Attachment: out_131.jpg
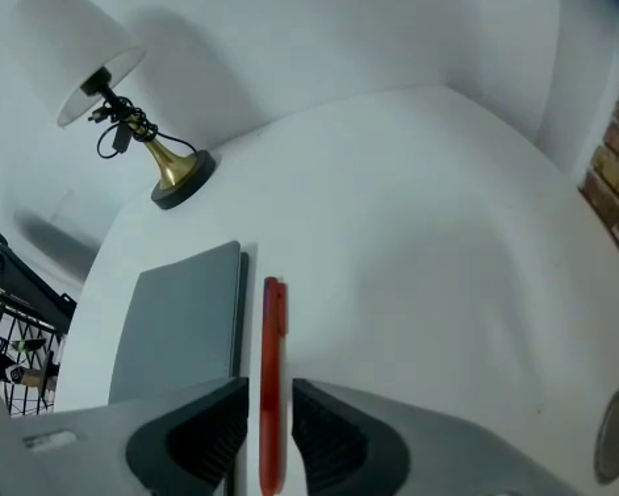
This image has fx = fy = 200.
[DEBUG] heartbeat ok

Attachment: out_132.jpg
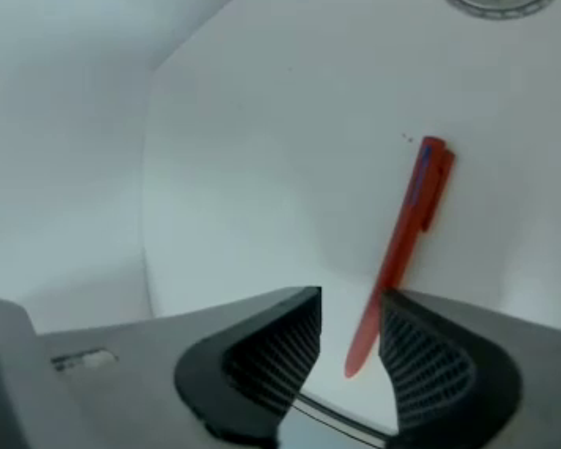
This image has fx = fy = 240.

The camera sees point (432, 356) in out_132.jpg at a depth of 7 cm.
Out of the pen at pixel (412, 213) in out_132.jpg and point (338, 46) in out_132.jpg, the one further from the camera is point (338, 46) in out_132.jpg.
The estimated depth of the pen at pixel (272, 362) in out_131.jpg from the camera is 11 cm.
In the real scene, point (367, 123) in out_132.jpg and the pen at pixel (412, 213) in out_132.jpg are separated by 5 cm, point to point.
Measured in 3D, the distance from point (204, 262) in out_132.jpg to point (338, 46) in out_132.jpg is 24 cm.
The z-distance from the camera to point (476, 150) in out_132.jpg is 8 cm.
